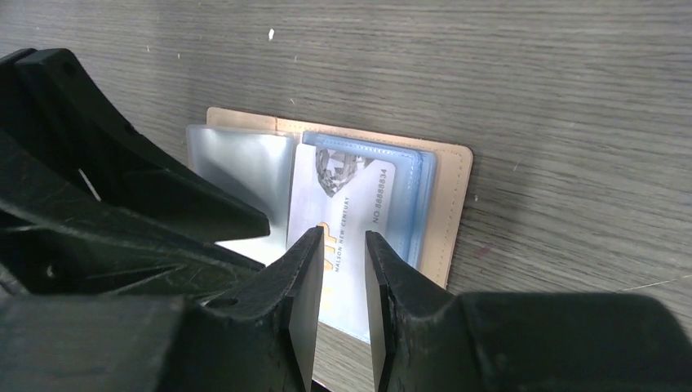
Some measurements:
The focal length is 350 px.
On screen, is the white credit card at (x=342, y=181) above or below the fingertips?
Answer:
above
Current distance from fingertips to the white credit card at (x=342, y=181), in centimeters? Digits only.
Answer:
2.9
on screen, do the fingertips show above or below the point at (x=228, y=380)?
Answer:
above
